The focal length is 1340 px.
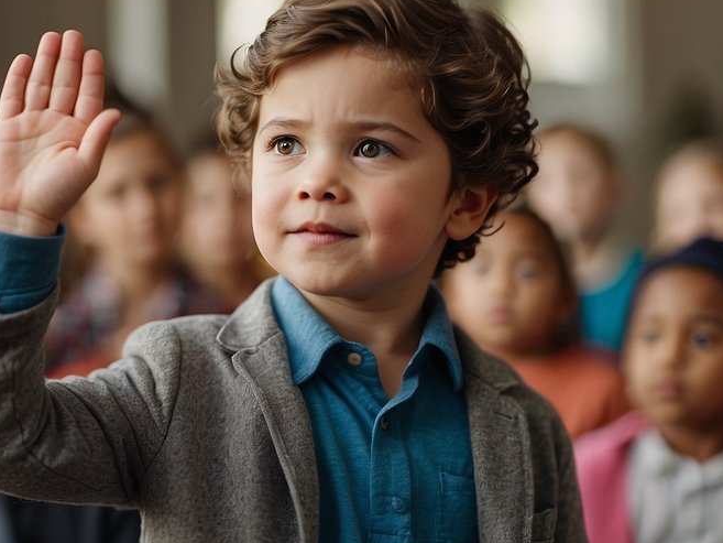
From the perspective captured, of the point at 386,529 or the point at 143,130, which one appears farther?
the point at 143,130

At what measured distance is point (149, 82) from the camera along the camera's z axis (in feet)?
21.7

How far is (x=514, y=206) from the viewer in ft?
8.53

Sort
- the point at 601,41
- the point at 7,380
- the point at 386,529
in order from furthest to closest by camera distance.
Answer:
the point at 601,41
the point at 386,529
the point at 7,380

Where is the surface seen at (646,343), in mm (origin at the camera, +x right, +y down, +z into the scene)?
(453, 114, 2151)

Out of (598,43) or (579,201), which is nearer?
(579,201)

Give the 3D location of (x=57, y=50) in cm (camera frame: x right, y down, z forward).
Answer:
(-27, -20, 121)

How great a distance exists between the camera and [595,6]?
7710 millimetres

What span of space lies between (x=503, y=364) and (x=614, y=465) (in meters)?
0.69

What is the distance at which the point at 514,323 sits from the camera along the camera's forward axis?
2463 millimetres

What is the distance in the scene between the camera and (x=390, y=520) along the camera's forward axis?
1296 millimetres

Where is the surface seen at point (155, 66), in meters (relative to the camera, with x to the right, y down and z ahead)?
(-1.02, -1.02, 6.65)

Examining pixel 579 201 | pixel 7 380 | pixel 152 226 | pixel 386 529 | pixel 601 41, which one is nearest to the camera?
pixel 7 380

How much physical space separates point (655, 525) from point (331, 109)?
107 cm

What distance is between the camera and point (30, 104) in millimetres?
1180

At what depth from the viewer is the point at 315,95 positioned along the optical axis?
129 cm

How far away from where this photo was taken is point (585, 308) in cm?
323

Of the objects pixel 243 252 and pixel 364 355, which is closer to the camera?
pixel 364 355

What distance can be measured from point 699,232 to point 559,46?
474 cm

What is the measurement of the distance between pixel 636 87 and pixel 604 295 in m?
4.61

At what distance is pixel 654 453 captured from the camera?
2112 mm

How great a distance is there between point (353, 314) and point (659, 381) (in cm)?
85

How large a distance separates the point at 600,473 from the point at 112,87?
153cm
